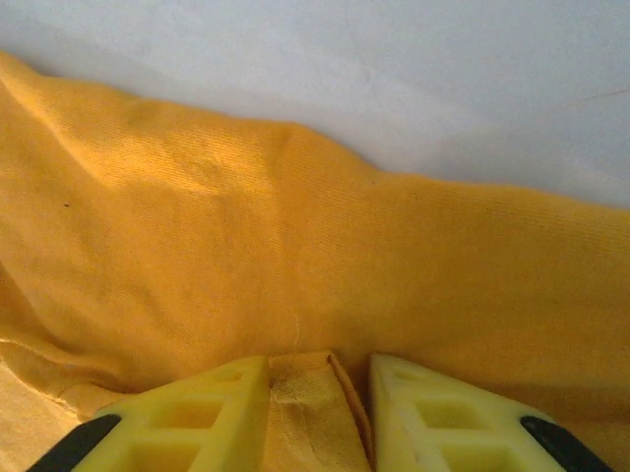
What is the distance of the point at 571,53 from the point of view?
2.85 inches

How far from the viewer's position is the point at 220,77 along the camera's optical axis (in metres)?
0.101

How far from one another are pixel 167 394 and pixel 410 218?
60 millimetres

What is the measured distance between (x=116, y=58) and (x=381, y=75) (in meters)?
0.079

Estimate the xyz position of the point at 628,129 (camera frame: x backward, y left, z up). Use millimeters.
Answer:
(-71, -58, 20)

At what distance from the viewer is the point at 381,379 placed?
0.080 metres

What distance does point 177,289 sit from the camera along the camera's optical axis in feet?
0.347

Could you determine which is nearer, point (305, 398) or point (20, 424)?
point (305, 398)

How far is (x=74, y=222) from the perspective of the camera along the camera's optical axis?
0.114 meters

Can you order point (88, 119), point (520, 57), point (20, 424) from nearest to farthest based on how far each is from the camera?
point (520, 57), point (88, 119), point (20, 424)

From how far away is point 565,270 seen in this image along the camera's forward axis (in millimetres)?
74

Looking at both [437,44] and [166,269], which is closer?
[437,44]

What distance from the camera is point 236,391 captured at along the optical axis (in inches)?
2.93

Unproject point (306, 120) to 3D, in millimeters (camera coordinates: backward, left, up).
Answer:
(-93, 2, 28)

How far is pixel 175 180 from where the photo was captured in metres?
0.098

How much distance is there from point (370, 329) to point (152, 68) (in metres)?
0.093

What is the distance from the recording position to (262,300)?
0.099 meters

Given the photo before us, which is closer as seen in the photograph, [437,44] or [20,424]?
[437,44]

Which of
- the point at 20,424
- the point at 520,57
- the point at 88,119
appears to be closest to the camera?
the point at 520,57

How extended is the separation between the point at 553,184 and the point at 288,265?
0.195 feet

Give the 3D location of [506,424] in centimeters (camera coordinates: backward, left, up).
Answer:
(-6.2, -3.1, -3.1)

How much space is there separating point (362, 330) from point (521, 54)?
6.6cm
